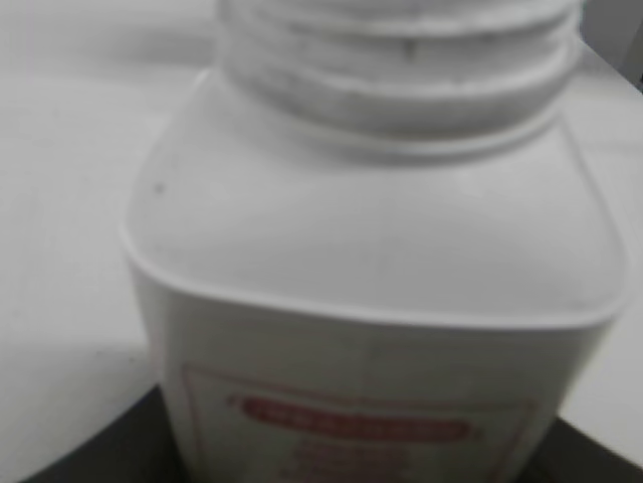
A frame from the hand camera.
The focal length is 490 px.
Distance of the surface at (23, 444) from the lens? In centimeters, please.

11.7 cm

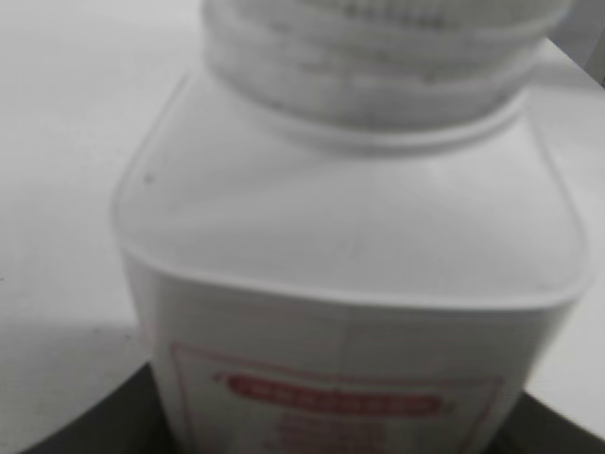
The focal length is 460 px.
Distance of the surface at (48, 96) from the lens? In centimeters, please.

23.9 cm

